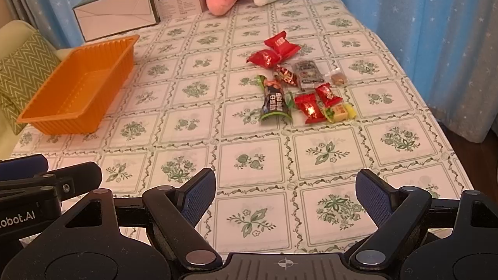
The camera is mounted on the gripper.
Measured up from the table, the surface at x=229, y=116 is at 0.000 metres.
